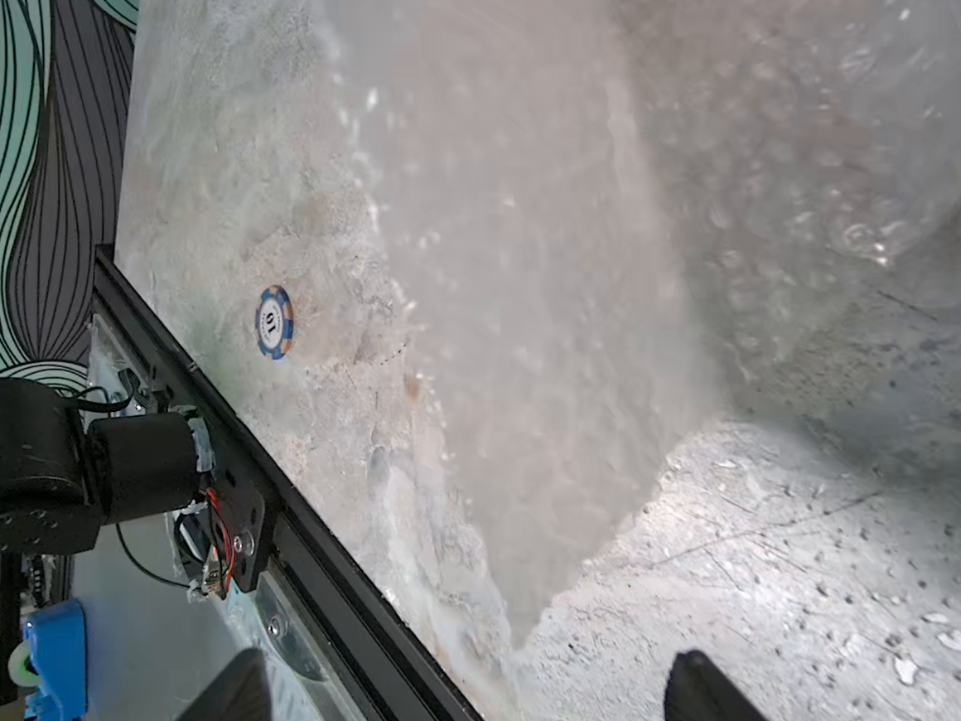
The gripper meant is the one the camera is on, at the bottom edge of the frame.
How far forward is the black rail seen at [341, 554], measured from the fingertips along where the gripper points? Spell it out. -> one hundred fifty-two millimetres
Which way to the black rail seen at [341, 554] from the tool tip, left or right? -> left
